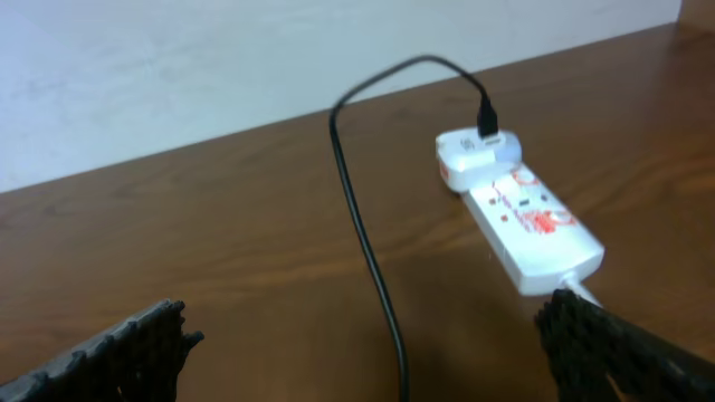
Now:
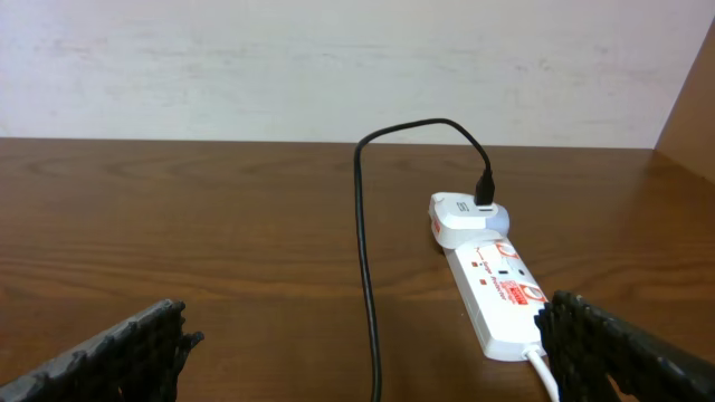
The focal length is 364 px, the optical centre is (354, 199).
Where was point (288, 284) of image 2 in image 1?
[308, 266]
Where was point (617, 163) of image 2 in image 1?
[635, 50]
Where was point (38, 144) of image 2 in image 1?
[49, 187]
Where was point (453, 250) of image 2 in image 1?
[467, 192]
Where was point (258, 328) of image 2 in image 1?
[287, 317]
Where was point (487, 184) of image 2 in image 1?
[487, 114]
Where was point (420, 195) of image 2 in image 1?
[426, 140]
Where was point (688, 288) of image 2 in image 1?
out of view
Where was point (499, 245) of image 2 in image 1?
[516, 174]
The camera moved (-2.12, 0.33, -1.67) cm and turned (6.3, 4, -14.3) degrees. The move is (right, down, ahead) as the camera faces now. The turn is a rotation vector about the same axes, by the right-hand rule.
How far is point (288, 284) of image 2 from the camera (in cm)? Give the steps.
Match in image 1: (308, 266)
Lens distortion: small
Without the rotation = (308, 266) rotated by (-6.3, -4, 14.3) degrees = (260, 292)
Disparity in x = 260 − 288 = -28 px
Pixels from centre = 260 − 354 = -94 px
Depth = (focal length × move right − pixels from centre × move ahead) ÷ disparity = (364 × (-2.12) − (-94) × (-1.67)) ÷ (-28) = (-771.68 − 156.98) ÷ (-28) = -928.66 ÷ (-28) = 33.2 cm
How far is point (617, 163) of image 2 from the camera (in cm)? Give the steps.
Match in image 1: (635, 50)
Lens distortion: small
Without the rotation = (635, 50) rotated by (-6.3, -4, 14.3) degrees = (611, 165)
Disparity in x = 611 − 617 = -6 px, too small to triangulate
Depth by eye ≈ 58.0 cm
